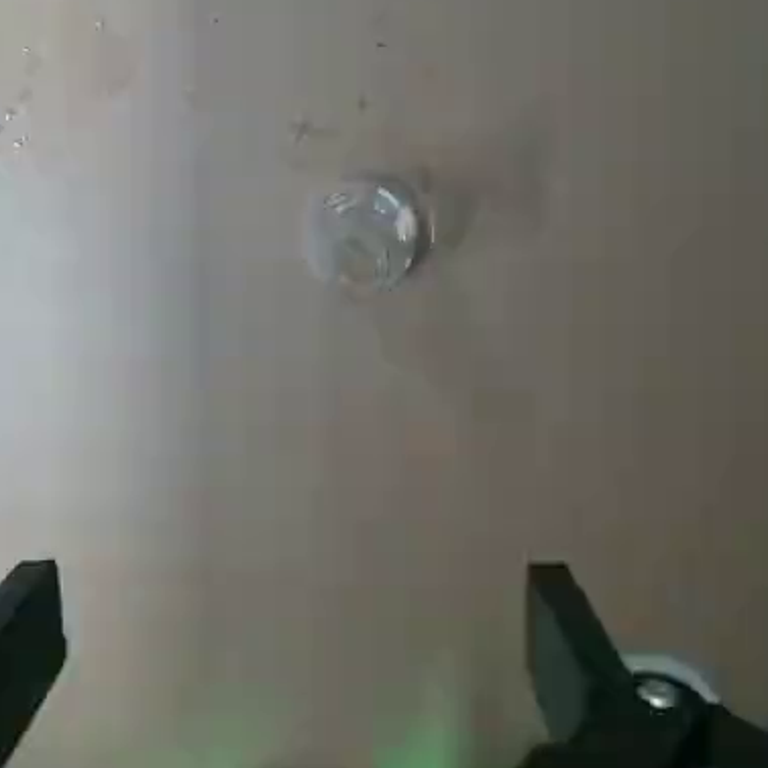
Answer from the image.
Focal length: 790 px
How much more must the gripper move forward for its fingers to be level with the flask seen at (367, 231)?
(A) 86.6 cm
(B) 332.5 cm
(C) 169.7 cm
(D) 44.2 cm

D

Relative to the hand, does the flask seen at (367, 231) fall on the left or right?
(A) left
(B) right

B

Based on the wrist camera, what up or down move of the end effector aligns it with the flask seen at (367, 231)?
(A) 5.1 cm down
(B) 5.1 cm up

B

